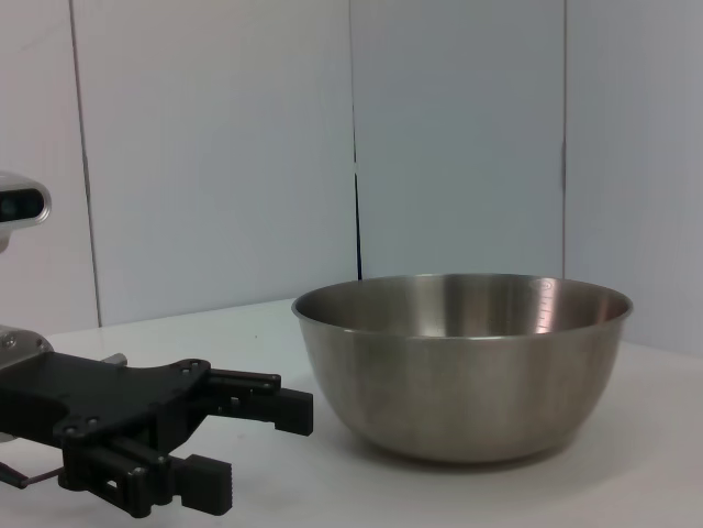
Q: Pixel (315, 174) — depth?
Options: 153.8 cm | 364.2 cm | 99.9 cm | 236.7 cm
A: 99.9 cm
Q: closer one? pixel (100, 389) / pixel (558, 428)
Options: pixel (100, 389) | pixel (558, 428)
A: pixel (100, 389)
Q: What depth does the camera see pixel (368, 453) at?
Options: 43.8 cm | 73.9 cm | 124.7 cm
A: 43.8 cm
